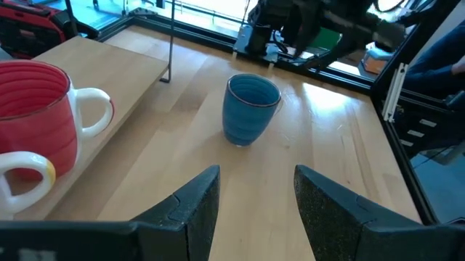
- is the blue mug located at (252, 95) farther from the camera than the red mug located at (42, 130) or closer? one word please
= farther
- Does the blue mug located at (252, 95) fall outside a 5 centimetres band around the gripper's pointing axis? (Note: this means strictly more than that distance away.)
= no
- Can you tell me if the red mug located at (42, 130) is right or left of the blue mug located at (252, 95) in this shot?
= left
